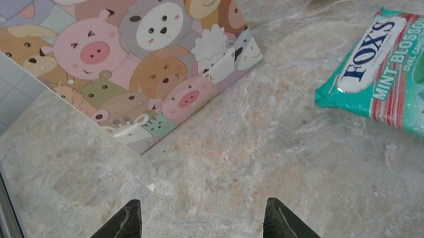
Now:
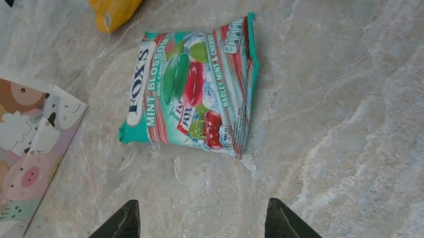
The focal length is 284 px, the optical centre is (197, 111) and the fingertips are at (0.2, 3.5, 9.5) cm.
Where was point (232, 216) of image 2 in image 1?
out of view
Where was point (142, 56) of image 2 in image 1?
[381, 27]
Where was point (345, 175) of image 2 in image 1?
out of view
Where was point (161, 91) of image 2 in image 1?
[412, 67]
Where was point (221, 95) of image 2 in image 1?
out of view
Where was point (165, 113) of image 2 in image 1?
[410, 91]
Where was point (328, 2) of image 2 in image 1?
out of view
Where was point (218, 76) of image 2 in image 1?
out of view
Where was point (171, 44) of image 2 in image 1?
out of view
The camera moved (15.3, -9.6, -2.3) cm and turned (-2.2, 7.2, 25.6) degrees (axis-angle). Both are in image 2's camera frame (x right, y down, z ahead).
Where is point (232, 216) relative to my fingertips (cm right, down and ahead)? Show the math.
Same point in image 1: out of view, so can't triangulate
Depth ≈ 23.7 cm
Right of the camera ≈ 3.0 cm
Down from the camera ≈ 8.9 cm
Offset = (right, down, depth) - fingertips = (3.0, 8.9, 23.7) - (0.2, 3.5, 9.5) = (2.8, 5.4, 14.2) cm
If I closed now, would that point be between the fingertips? no
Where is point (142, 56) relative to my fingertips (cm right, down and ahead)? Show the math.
Same point in image 1: (381, 27)
Lens distortion: small
Without the rotation = (381, 27) rotated by (2.2, -7.2, -25.6) degrees = (285, -40)
Disparity in x = 285 - 142 = 143 px
Pixels from centre = 285 - 197 = 88 px
Depth = (focal length × move right - pixels from centre × move ahead) / disparity = (284 × 15.3 - 88 × (-2.3)) / 143 = (4345.2 - (-202.4)) / 143 = 4547.6 / 143 = 31.8 cm
Right of the camera = (x - centre x) × depth / focal length = (142 - 197) × 31.8 / 284 = -6.2 cm
Down from the camera = (y - centre y) × depth / focal length = (56 - 111) × 31.8 / 284 = -6.2 cm
Offset = (right, down, depth) - fingertips = (-6.2, -6.2, 31.8) - (0.2, 3.5, 9.5) = (-6.4, -9.7, 22.3) cm
If I closed now, would that point be between the fingertips? no
